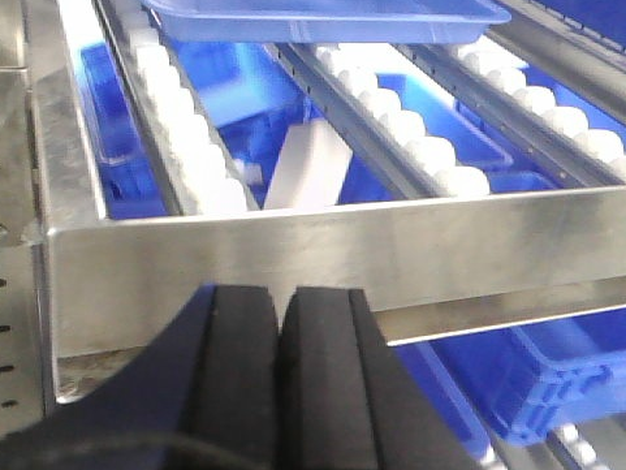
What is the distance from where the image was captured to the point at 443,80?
24.68 inches

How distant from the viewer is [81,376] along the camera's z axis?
0.269 metres

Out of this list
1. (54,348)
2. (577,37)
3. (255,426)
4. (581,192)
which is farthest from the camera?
(577,37)

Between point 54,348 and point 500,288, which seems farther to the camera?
point 500,288

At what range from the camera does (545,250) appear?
361 millimetres

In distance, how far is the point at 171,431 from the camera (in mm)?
72

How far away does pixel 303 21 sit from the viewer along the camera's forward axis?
1.525ft

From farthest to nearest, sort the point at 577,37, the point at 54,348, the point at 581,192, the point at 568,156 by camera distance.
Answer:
the point at 577,37 → the point at 568,156 → the point at 581,192 → the point at 54,348

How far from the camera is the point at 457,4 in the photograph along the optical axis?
591 millimetres

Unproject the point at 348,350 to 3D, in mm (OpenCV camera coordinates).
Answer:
(5, 17, 97)

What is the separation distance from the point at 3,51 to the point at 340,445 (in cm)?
29.6

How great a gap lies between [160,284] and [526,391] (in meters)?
0.713

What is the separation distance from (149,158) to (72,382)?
0.462 ft

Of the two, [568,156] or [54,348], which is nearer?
[54,348]

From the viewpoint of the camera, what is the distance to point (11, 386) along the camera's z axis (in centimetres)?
46.7

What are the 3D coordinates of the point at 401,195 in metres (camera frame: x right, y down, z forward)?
(0.054, -0.024, 0.396)

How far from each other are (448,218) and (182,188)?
13.1 centimetres

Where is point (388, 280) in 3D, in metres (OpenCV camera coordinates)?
(0.037, 0.022, 0.320)

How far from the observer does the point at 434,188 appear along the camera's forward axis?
393mm

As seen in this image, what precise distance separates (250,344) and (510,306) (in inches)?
12.00

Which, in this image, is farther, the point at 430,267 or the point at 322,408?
the point at 430,267

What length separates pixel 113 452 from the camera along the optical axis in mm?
65

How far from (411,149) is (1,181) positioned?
254 millimetres
